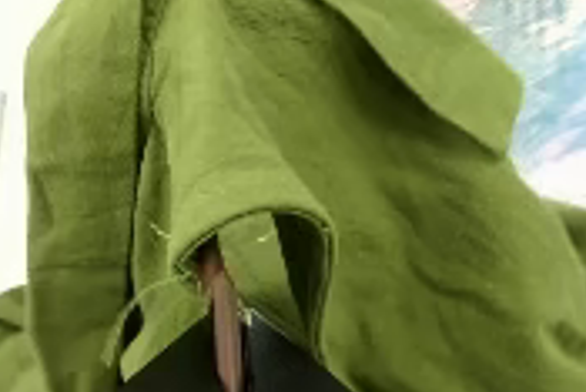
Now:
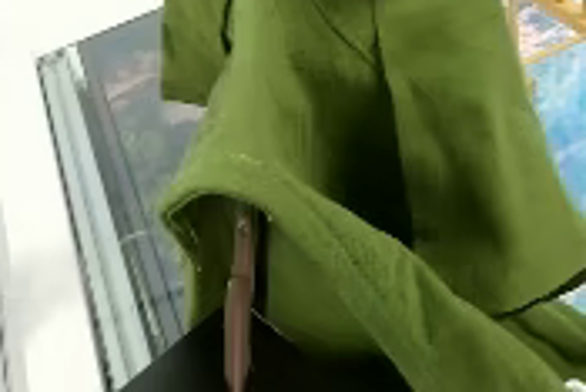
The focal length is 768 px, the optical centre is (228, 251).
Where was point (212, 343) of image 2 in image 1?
on the gripper
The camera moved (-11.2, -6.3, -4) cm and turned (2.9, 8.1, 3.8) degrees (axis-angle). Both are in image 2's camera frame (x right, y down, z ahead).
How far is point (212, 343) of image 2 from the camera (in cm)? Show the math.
In image 1: it moves with the camera, so can't triangulate
Depth by eye: about 13.8 cm
